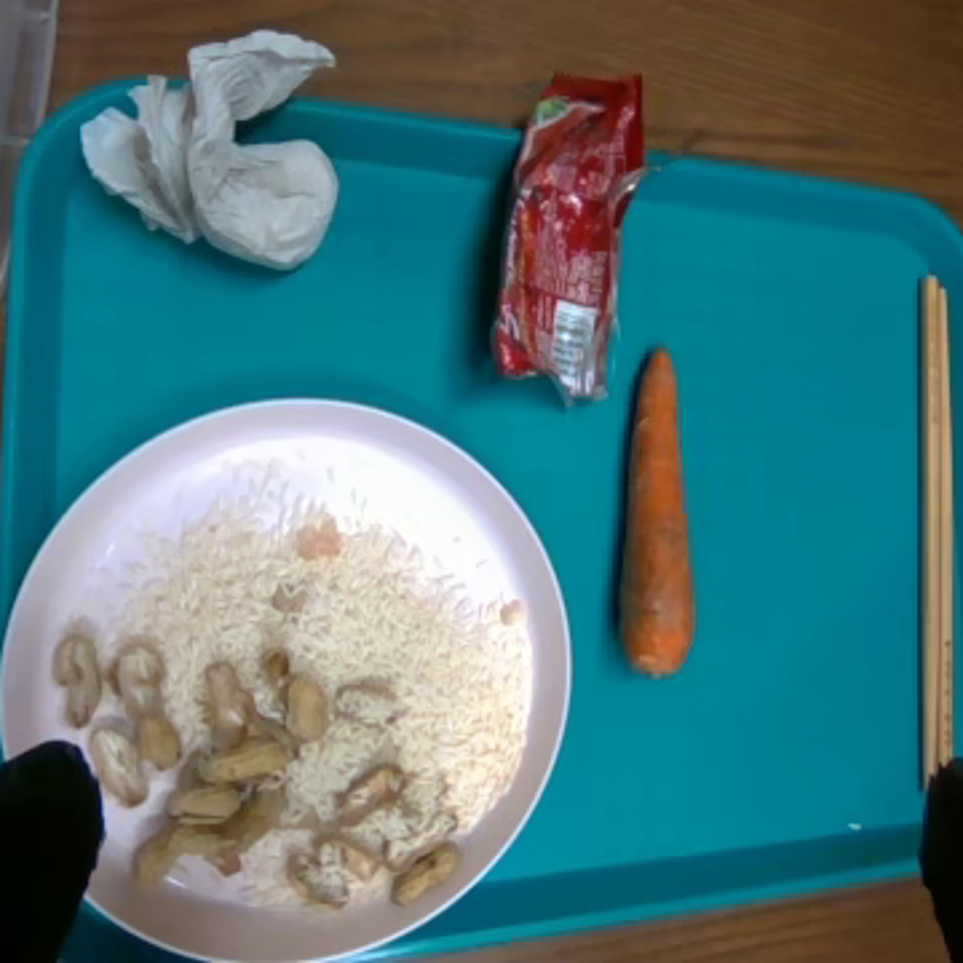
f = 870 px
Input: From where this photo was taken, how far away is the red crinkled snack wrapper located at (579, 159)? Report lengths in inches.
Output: 13.3
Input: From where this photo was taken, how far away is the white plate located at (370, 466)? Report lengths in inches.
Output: 12.3
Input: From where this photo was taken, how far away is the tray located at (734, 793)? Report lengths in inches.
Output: 14.2
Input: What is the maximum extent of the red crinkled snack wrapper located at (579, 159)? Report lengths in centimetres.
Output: 11.6
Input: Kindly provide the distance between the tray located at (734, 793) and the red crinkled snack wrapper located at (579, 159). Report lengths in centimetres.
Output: 26.5
